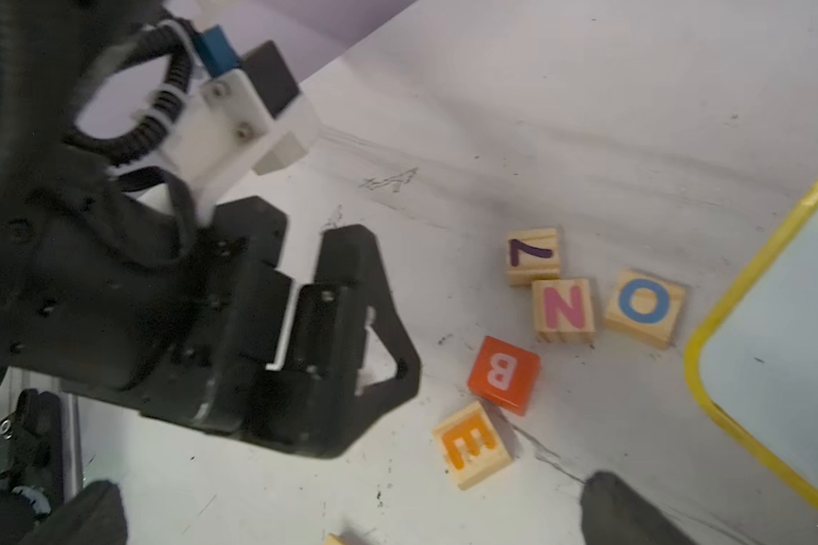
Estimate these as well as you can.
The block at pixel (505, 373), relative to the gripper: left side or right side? right
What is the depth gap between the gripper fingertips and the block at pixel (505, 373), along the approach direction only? 13.7 cm
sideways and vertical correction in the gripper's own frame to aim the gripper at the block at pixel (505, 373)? right by 8.4 cm; down by 9.3 cm
